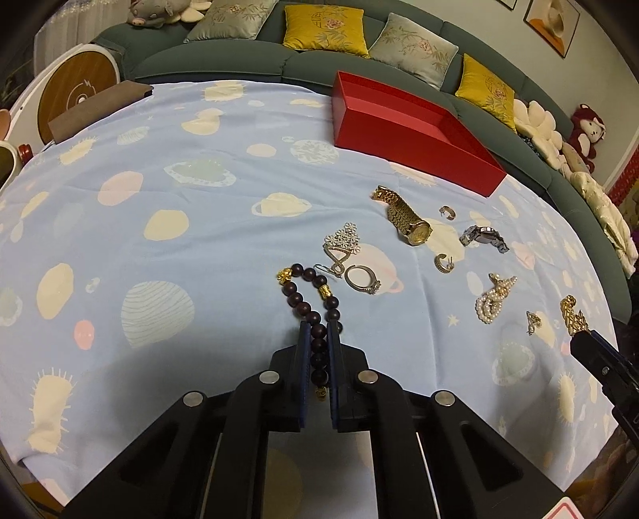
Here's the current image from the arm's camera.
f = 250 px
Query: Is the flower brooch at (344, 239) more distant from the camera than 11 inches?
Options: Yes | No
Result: No
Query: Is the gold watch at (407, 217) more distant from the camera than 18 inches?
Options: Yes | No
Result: No
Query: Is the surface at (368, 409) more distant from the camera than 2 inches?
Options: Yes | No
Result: Yes
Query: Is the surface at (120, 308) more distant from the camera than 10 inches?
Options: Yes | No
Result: No
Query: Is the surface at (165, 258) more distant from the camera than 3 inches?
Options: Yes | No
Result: Yes
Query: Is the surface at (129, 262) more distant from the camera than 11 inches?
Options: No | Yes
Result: No
